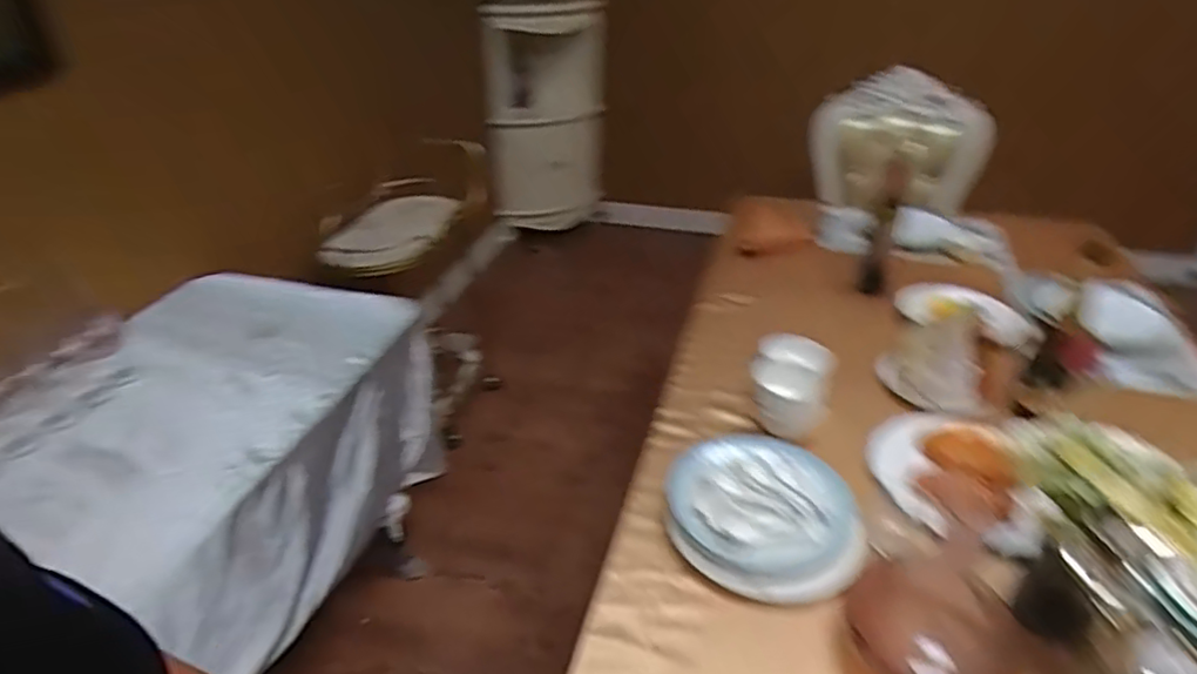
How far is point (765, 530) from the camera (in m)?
1.00
